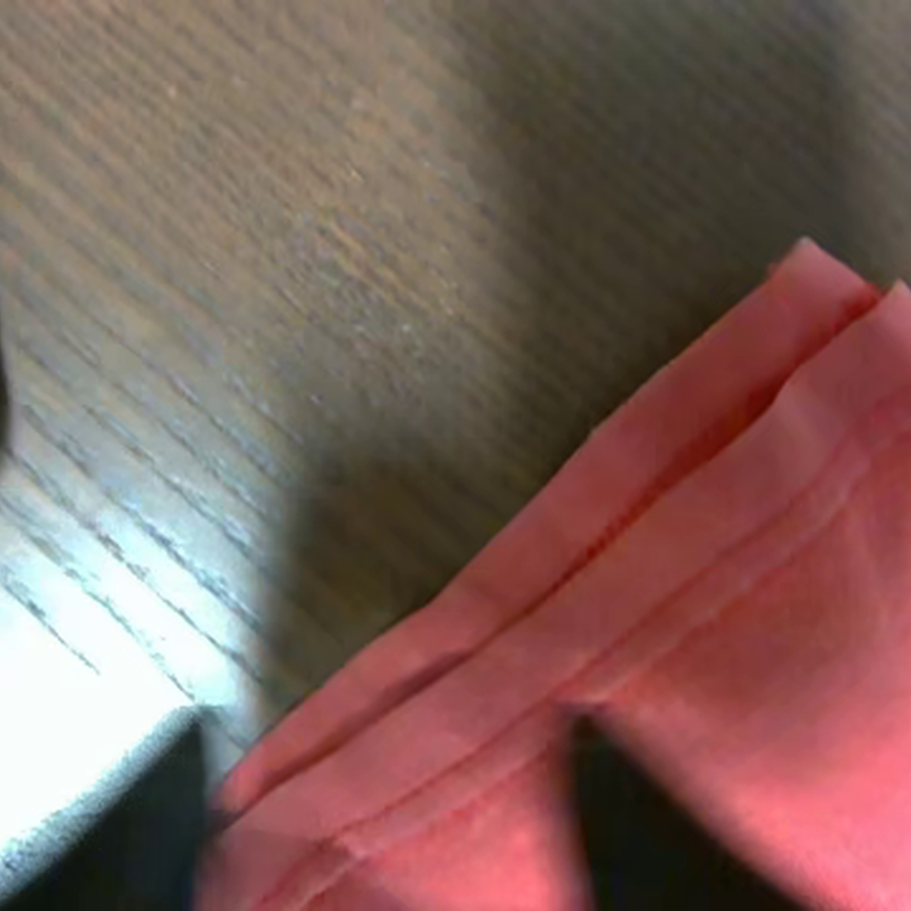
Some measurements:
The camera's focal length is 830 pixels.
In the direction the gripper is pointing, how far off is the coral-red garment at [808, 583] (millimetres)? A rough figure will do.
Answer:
approx. 40 millimeters
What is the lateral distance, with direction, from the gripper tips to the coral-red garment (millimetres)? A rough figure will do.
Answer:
69 millimeters right
